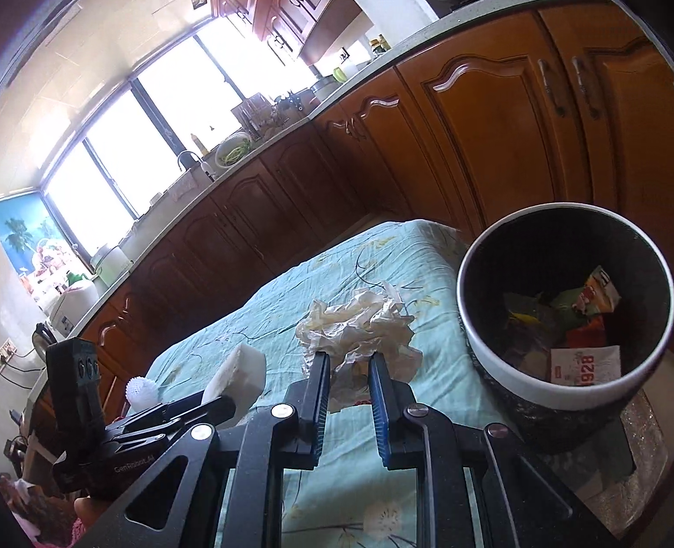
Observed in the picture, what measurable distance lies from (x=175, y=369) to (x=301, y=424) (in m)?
0.579

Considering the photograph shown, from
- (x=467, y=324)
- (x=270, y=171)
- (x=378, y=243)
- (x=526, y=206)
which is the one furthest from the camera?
(x=270, y=171)

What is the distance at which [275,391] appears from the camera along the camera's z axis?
28.1cm

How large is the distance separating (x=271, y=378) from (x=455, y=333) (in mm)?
219

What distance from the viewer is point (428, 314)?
238mm

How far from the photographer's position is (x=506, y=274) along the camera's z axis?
23.7cm

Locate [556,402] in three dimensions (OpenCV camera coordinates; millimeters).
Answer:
(132, 75, 106)

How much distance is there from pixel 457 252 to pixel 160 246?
60.82 inches

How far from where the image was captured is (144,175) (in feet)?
5.558

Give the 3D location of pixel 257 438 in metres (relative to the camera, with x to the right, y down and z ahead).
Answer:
(-0.022, 0.045, 0.062)

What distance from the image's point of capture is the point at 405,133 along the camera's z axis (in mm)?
778

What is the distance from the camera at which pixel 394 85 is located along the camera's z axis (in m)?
0.632

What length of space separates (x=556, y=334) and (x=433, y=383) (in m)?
0.154

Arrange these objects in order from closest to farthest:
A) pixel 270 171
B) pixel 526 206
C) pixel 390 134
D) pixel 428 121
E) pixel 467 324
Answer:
pixel 467 324
pixel 526 206
pixel 428 121
pixel 390 134
pixel 270 171

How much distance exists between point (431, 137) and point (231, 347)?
75.1cm

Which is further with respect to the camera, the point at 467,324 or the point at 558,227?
the point at 558,227

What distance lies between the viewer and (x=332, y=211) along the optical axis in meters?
1.592

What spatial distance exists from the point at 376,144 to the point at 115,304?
145.5cm

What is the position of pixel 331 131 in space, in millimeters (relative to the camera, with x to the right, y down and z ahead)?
(-33, -743, 1261)

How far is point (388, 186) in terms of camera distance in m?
1.177

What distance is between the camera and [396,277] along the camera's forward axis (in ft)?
1.026

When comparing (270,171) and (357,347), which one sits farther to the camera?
(270,171)

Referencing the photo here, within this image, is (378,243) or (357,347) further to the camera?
(378,243)
